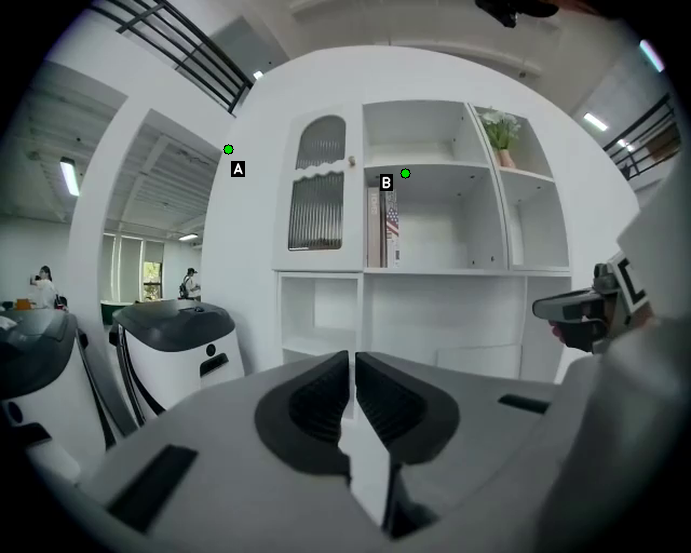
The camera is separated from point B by 44.4 cm.
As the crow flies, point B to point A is 154.8 cm.
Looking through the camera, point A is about 101.7 cm away.
